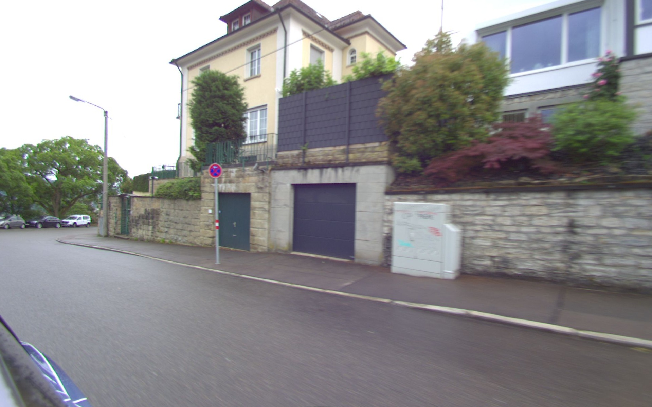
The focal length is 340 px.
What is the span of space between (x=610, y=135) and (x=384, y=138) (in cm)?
470

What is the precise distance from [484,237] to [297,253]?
5687 millimetres

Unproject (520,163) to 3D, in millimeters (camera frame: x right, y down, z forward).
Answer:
(4500, -845, 7661)

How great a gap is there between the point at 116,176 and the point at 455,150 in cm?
6248

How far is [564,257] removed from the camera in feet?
21.2

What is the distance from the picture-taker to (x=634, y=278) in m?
5.83

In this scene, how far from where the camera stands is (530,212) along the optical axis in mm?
6804

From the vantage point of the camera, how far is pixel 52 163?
160 ft

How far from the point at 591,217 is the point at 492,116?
3.07m

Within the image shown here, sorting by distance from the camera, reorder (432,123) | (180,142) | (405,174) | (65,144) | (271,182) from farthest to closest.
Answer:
(65,144)
(180,142)
(271,182)
(405,174)
(432,123)

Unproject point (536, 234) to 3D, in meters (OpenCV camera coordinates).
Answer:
(4.29, 0.63, 6.74)

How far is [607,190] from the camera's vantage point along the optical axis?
610 cm

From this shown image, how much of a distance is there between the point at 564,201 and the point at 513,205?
2.84 ft

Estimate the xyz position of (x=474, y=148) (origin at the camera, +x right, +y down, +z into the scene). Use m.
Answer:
(3.41, -1.17, 7.53)

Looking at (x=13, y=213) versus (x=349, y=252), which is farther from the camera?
(x=13, y=213)

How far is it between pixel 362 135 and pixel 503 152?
3835mm

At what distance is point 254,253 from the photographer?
38.1 feet

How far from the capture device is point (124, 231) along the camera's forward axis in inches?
794

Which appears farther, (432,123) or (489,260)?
(432,123)

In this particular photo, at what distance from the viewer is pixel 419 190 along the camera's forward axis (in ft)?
27.1

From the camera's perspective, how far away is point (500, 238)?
281 inches

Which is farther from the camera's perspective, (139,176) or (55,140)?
(55,140)

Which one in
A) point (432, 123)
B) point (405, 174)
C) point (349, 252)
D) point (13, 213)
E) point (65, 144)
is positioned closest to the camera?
point (432, 123)
